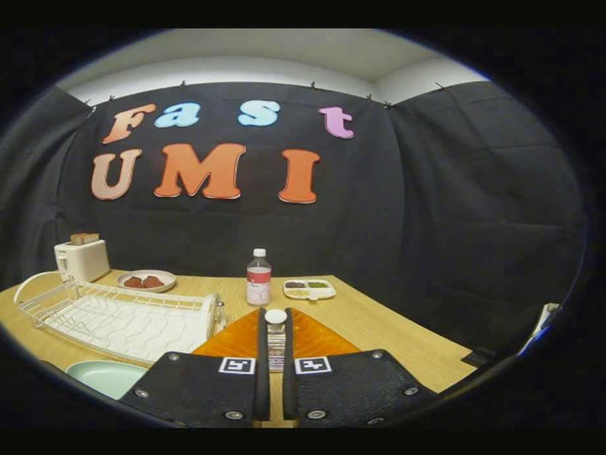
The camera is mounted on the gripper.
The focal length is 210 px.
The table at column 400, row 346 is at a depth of 34.2 centimeters.
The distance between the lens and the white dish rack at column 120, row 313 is 31.6 centimeters.
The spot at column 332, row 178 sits 89.2 centimeters from the camera.
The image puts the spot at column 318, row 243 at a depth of 87.6 centimeters.
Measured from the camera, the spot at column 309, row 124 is 86.6 centimeters away.
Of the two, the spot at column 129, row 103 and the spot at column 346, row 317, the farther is the spot at column 129, row 103.
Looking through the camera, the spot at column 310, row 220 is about 86.6 centimeters away.
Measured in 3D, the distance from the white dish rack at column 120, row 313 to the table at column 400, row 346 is 62.7 centimeters.
